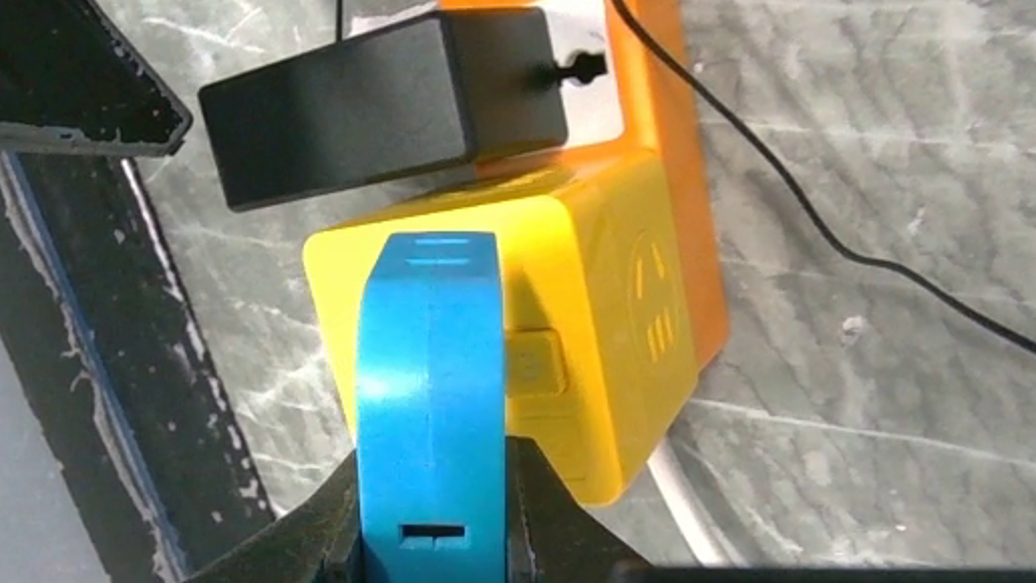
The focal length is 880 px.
1. If you pan a magnifier downward starting at the photo's top edge, which of the black adapter or the yellow cube socket does it pass over first?
[A] the yellow cube socket
[B] the black adapter
B
2. Treating the image as a 2D array with row 0 at the bottom, is the black adapter in a higher-numbered row than the yellow cube socket?
[A] yes
[B] no
A
